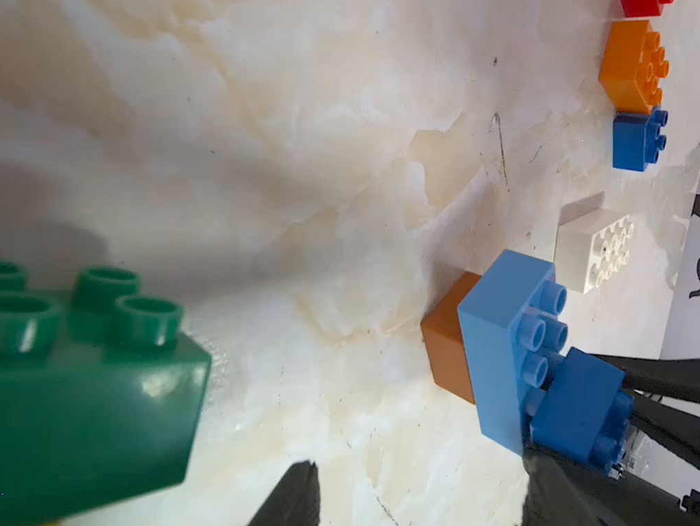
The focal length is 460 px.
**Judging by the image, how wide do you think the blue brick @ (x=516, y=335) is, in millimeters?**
32 millimeters

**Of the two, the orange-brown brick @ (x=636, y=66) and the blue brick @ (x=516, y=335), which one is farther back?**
the orange-brown brick

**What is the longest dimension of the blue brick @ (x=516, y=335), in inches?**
2.4 inches

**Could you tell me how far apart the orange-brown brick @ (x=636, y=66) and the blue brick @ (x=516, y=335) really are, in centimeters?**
17.1 centimeters

